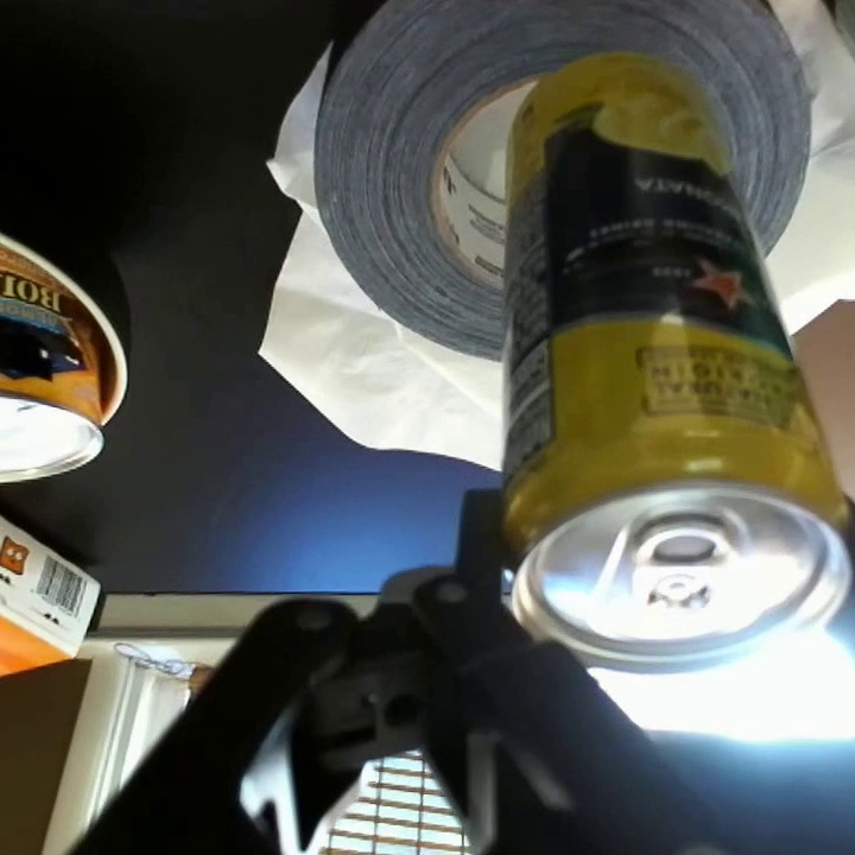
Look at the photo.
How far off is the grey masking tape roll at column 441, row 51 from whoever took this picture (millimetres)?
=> Approximately 241 mm.
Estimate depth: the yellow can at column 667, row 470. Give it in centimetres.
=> Approximately 12.9 cm.
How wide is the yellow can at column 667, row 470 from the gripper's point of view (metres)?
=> Approximately 0.051 m.
